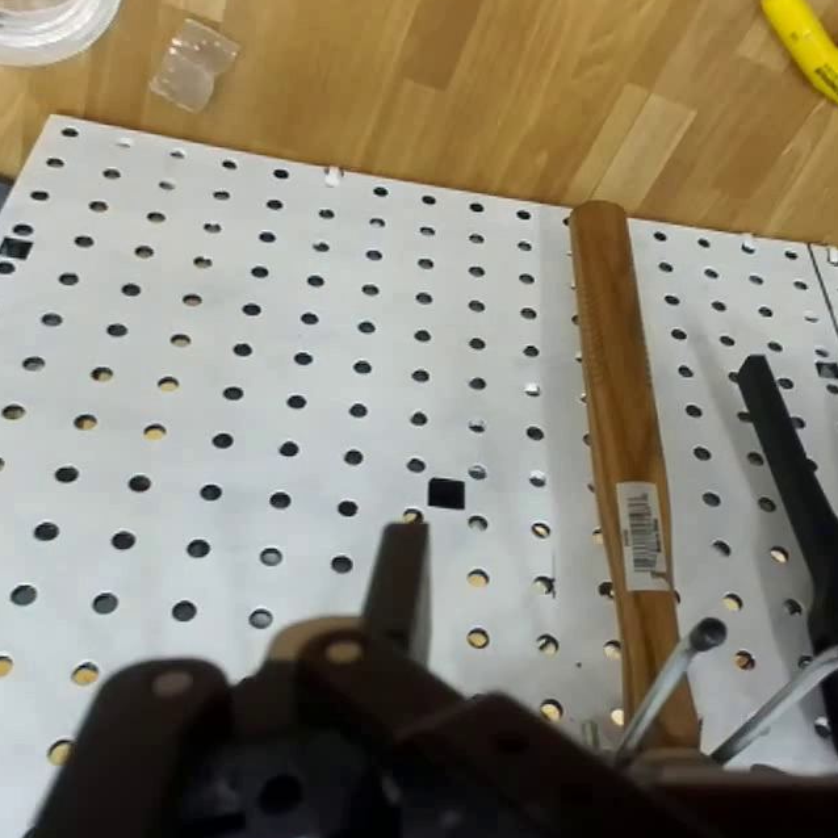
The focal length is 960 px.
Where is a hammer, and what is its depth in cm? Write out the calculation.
Pixel: (617, 388)
Edge pixels: (594, 482), (664, 473)
Size in pixels = sqrt((664 - 594)^2 + (482 - 473)^2) = 71 px
Physical size: about 2.7 cm
Depth = focal length * physical size / size in pixels = 960 * 2.7 / 71 = 36.5 cm
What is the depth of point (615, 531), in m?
0.351
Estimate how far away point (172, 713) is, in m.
0.101
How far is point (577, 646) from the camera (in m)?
0.356
